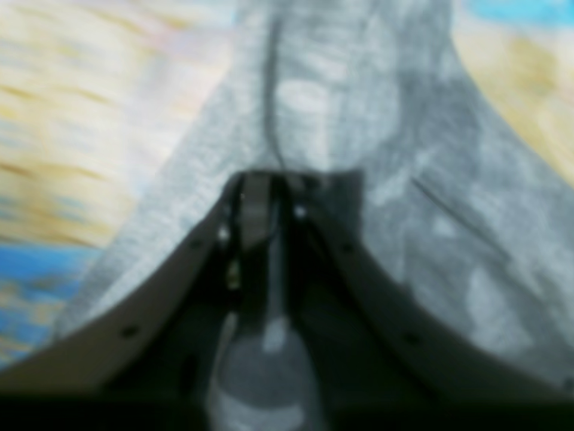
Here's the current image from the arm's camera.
**Question:** Not the pixel distance, the real one: how far is the spot at pixel (537, 85) from the spot at pixel (502, 224)? In m, please. No need to be exact.
**Answer:** 0.05 m

**Question:** Not the pixel distance, the real one: how far is the spot at pixel (17, 318) from the spot at pixel (89, 309)?
(A) 0.03 m (B) 0.06 m
**Answer:** (A)

**Question:** Not the pixel distance, the real one: how far is the spot at pixel (252, 160) from the spot at pixel (492, 84)?
(A) 0.15 m (B) 0.09 m
**Answer:** (B)

**Question:** How far is the spot at pixel (17, 318) from me, looking through this camera?
(A) 0.20 m (B) 0.32 m (C) 0.12 m
**Answer:** (C)

